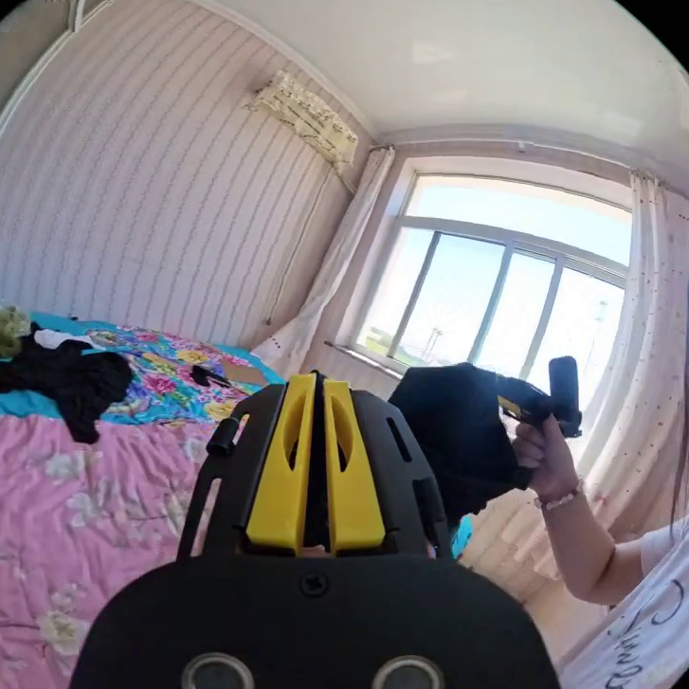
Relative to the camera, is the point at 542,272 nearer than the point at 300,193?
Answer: Yes.
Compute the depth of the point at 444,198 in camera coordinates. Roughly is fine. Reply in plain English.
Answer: Looking through the camera, the point at 444,198 is about 2.4 m away.
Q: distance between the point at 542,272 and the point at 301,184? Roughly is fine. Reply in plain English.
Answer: The segment joining the point at 542,272 and the point at 301,184 has a length of 2.2 m.
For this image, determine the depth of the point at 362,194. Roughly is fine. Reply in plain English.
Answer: The scene depth at the point at 362,194 is 2.6 m.
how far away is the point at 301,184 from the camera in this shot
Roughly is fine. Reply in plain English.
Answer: The distance between the lens and the point at 301,184 is 2.3 m.
